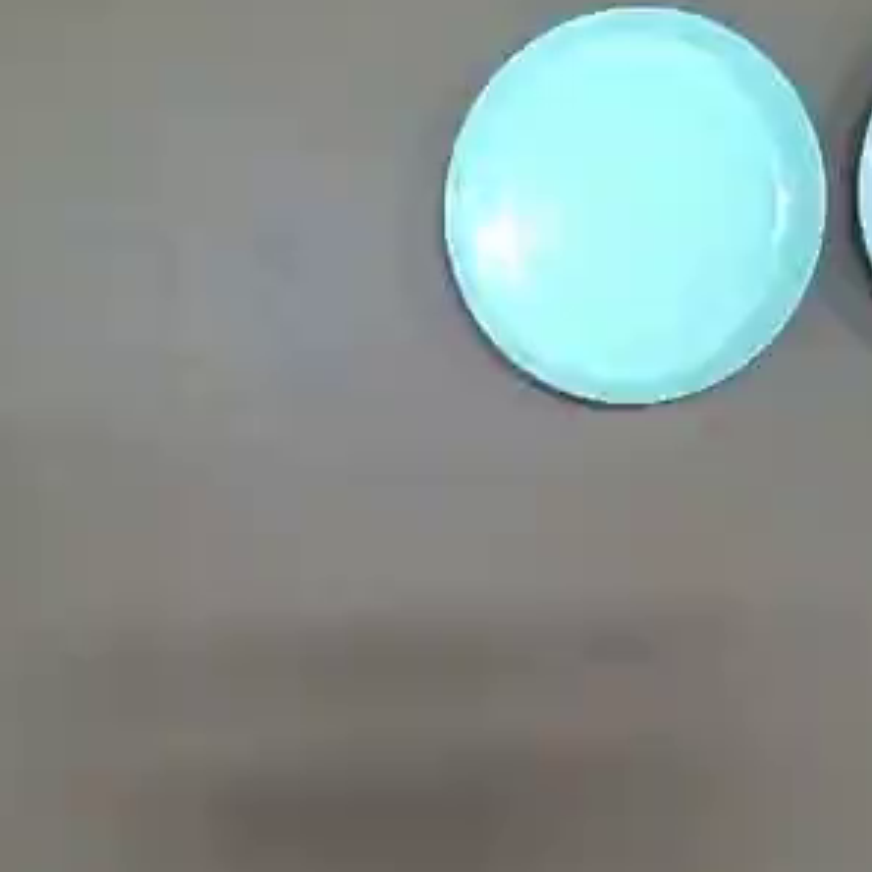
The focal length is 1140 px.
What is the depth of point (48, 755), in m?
0.596
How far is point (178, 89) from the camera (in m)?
0.548
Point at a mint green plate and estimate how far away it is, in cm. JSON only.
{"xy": [637, 169], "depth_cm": 55.9}
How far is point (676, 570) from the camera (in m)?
0.589
